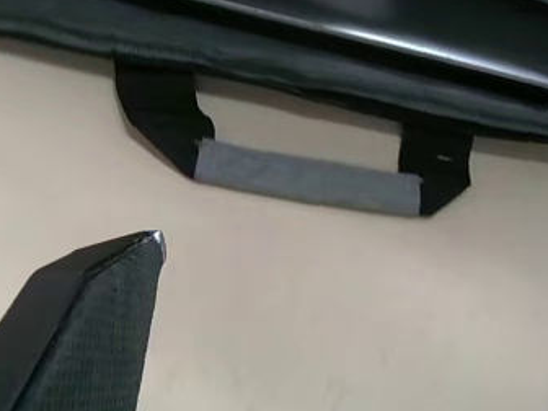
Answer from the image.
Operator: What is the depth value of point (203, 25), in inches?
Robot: about 11.3 inches
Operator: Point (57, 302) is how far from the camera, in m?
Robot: about 0.074 meters
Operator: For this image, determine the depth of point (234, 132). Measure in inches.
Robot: about 10.9 inches
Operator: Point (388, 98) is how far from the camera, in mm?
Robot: about 285 millimeters
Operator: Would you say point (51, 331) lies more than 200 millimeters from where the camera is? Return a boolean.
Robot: false
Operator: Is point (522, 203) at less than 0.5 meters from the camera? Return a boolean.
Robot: true
